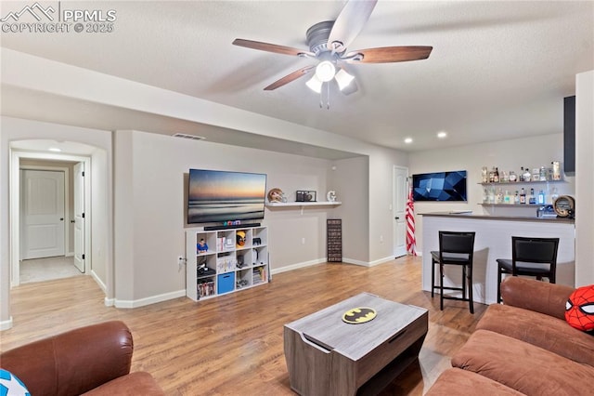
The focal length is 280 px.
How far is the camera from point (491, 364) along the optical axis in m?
1.54

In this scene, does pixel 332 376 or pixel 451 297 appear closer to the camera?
pixel 332 376

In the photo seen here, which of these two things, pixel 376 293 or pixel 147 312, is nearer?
pixel 147 312

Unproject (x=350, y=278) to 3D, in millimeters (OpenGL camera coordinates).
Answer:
(917, -1380, -4844)

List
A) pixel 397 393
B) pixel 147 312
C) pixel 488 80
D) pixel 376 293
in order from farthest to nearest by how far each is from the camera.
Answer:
pixel 376 293
pixel 147 312
pixel 488 80
pixel 397 393

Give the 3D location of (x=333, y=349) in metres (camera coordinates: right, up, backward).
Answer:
(0.23, -0.96, -1.77)

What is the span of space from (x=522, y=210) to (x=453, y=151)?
1701 millimetres

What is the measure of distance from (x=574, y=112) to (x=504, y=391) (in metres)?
3.33

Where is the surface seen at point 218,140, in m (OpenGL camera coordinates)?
(-1.17, 0.85, -4.20)

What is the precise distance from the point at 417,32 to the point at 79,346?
9.12 ft

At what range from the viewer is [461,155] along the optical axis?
19.7 feet

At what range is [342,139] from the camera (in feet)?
16.5

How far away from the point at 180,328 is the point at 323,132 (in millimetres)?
3433

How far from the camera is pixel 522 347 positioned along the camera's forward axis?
168cm

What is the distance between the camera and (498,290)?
133 inches

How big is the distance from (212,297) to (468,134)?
500 centimetres

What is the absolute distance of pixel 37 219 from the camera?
6398 mm

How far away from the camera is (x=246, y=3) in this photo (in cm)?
170

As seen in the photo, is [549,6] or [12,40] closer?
[549,6]

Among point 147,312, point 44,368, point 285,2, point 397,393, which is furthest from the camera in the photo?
point 147,312

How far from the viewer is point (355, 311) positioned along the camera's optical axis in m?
2.31

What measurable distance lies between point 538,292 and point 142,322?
3808mm

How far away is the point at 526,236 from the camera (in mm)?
3381
